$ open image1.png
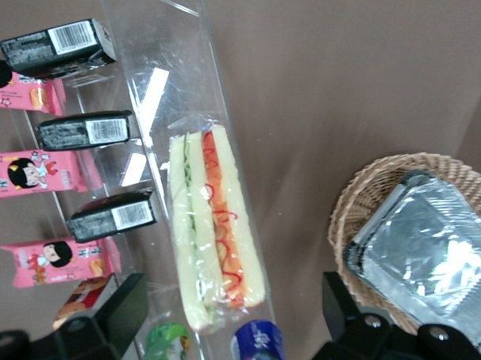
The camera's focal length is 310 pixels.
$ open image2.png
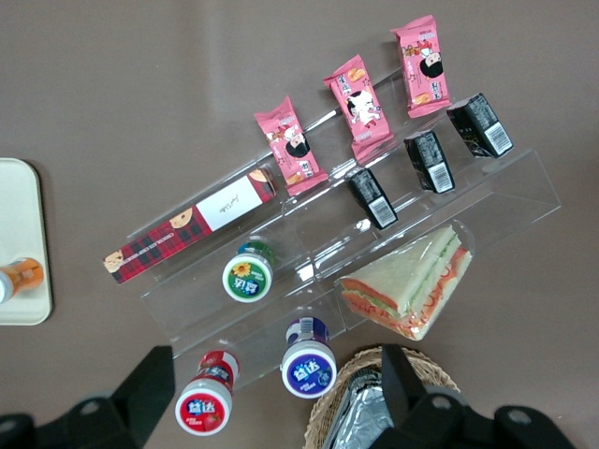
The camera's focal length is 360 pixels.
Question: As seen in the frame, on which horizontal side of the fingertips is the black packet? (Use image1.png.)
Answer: Left

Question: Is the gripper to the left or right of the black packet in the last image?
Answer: Left

